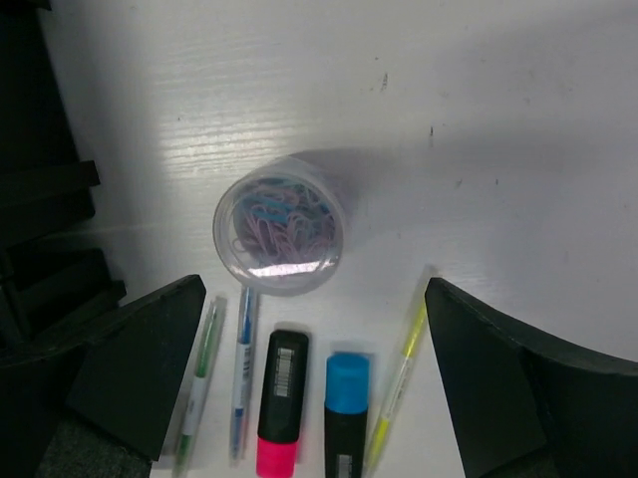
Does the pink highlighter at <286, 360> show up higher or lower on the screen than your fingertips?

Lower

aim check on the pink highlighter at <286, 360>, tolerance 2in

No

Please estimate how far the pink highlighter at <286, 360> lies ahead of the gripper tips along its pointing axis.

Approximately 12mm

